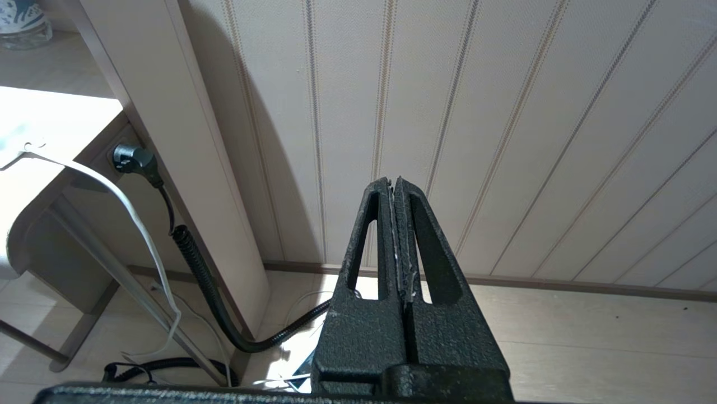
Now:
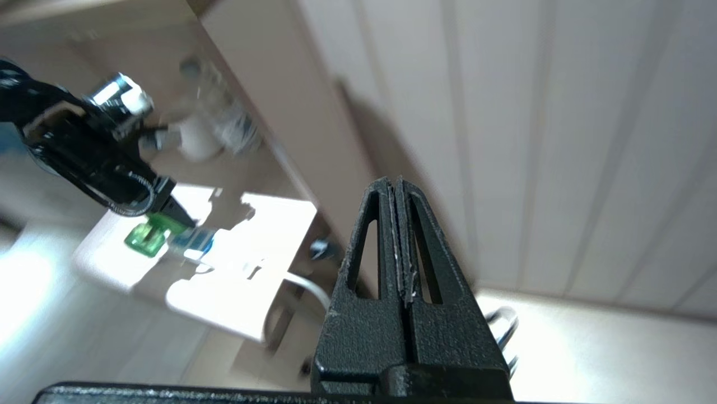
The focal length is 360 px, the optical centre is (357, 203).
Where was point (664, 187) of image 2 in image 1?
[482, 117]
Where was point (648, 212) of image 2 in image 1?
[470, 147]
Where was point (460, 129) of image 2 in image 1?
[304, 37]
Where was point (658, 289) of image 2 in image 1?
[476, 235]
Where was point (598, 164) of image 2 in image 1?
[431, 89]
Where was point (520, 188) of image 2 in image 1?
[363, 119]
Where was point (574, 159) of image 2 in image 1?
[411, 82]
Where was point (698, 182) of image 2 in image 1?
[505, 112]
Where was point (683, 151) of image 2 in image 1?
[495, 75]
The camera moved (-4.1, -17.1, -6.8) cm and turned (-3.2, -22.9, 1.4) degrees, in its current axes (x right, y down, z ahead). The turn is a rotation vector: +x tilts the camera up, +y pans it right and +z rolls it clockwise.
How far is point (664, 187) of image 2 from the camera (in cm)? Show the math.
In image 1: (482, 117)
Lens distortion: too large to triangulate
Depth by eye: about 56.7 cm
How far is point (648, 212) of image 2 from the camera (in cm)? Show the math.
In image 1: (470, 147)
Lens distortion: small
Without the rotation = (470, 147) rotated by (3.2, 22.9, -1.4) degrees = (663, 103)
Shift in y = 103 - 212 = -109 px
Pixels from centre = 103 - 203 = -100 px
Depth = (focal length * move down - pixels from centre * move ahead) / shift = (360 * (-17.1) - (-100) * (-6.8)) / (-109) = (-6156 - 680) / (-109) = -6836 / (-109) = 62.7 cm
